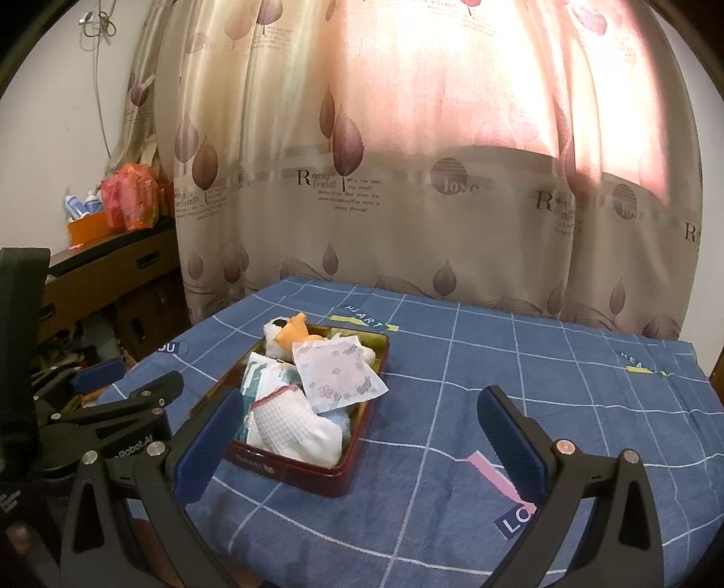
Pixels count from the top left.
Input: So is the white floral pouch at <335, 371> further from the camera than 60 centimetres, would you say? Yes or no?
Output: no
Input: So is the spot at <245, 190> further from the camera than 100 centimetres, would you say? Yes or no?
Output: no
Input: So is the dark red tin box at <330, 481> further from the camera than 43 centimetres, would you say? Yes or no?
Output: no
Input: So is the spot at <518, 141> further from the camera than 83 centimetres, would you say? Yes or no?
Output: no
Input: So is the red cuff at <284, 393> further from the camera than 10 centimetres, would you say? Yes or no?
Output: yes
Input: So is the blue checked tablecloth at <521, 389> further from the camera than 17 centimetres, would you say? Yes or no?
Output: yes
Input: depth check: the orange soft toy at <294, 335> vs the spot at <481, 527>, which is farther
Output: orange soft toy at <294, 335>
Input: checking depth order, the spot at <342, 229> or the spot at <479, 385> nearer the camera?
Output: spot at <479, 385>
